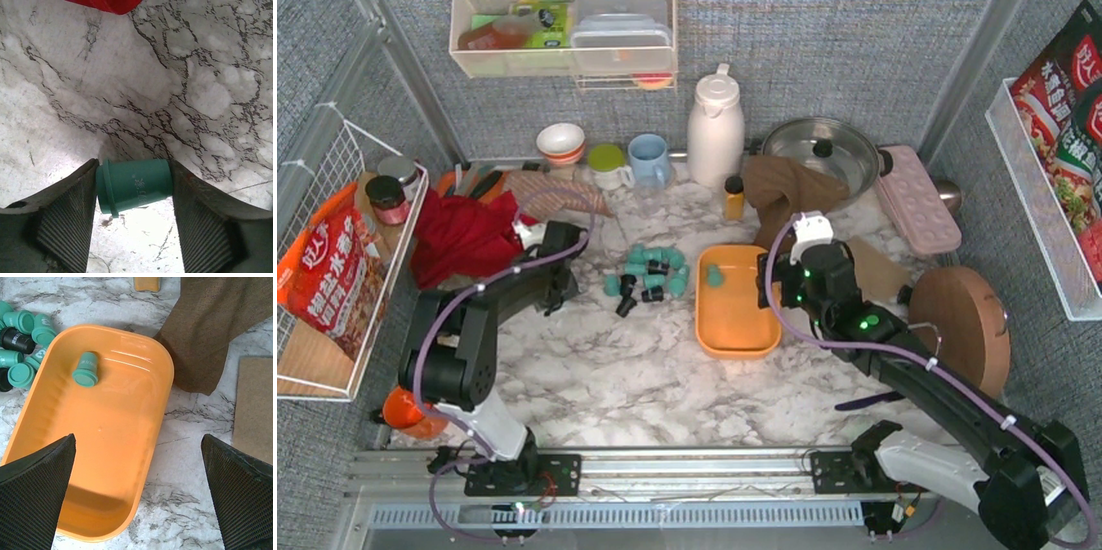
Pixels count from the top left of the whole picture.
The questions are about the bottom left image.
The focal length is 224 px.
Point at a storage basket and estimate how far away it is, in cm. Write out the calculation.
Position in the image: (168, 368)
Endpoints: (21, 411), (154, 450)
Span in pixels = √((154 - 21)² + (450 - 411)²) = 139 px
True span ≈ 16.4 cm
Depth = focal length · true span / span in pixels = 224 · 16.4 / 139 = 26.4 cm
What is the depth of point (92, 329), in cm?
28.6
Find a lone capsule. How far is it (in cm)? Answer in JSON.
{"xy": [85, 370], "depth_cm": 30.4}
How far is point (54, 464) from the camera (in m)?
0.112
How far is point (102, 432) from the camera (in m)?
0.317
